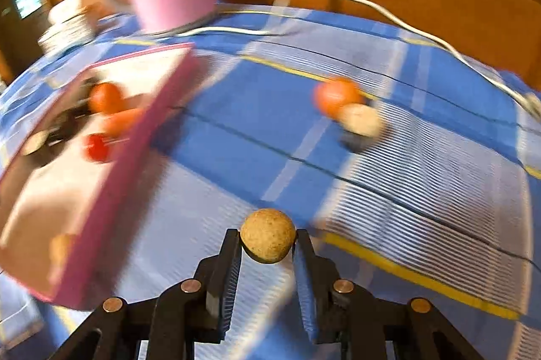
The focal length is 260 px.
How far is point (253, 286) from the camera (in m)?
0.133
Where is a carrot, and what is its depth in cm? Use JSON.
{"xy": [118, 123], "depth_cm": 20.8}
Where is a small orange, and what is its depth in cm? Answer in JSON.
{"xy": [336, 92], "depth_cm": 19.5}
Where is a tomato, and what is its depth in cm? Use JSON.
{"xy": [97, 149], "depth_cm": 18.6}
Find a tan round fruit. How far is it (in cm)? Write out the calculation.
Location: (268, 231)
Edges: (252, 257), (282, 212)
Size in pixels = √((282 − 252)² + (257 − 212)²) = 54 px
True size ≈ 2.4 cm
Depth = focal length × true size / size in pixels = 260 × 2.4 / 54 = 11.6 cm
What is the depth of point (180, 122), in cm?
22.4
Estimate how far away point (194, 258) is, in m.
0.145
